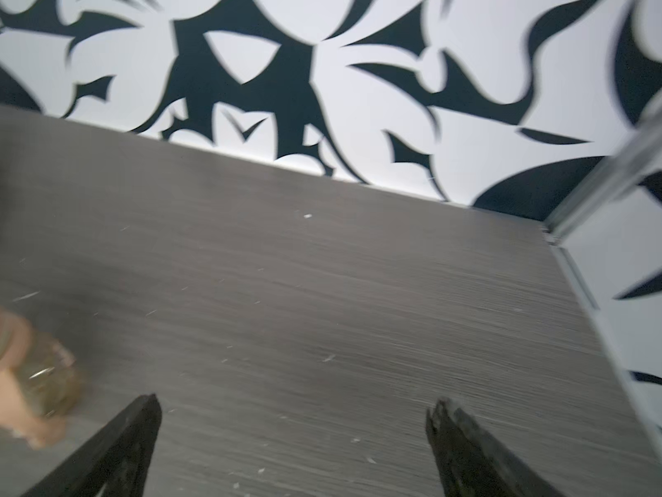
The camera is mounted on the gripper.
Q1. is pixel (x=503, y=106) more distant from the lens than pixel (x=215, y=276)
Yes or no?
A1. Yes

Q2. Judging from the image, how far is pixel (x=630, y=403) from pixel (x=67, y=215)? Report lengths in centimeters. Digits only.
A2. 71.1

Q3. Checking: how far is pixel (x=469, y=50) from my camera right now? Report lengths in centimeters. Digits only.
A3. 39.2

Q4. Can you tell how far pixel (x=67, y=215) is from the camera? Report lengths in centimeters. Digits only.
A4. 35.4

